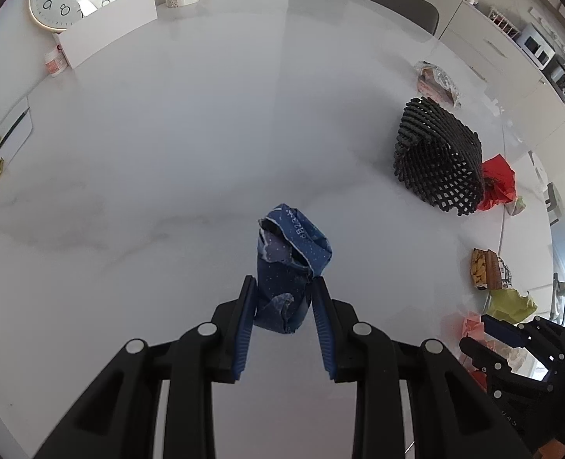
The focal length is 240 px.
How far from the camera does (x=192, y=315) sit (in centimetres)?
15.0

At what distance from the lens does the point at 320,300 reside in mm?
93

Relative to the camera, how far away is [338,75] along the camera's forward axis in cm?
25.0

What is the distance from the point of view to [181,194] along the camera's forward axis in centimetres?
17.6

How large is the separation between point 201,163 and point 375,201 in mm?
152

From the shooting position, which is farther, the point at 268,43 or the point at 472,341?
the point at 268,43

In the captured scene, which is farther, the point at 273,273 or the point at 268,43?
the point at 268,43

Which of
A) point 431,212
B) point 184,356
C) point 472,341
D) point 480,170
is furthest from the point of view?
point 431,212

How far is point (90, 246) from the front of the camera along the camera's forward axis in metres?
0.152

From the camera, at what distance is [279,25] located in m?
0.287

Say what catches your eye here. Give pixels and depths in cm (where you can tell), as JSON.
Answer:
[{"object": "black mesh basket", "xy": [438, 154]}, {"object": "crumpled dark blue wrapper", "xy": [291, 263], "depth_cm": 10.1}]

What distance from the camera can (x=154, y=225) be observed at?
16.6cm

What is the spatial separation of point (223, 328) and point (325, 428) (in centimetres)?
14.0

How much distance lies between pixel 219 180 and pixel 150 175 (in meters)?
0.063

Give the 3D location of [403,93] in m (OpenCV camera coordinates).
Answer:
(0.168, -0.188, 0.261)

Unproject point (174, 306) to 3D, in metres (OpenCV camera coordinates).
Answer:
(-0.076, 0.054, 0.151)

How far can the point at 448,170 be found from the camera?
0.540 feet

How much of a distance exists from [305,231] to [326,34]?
378 millimetres
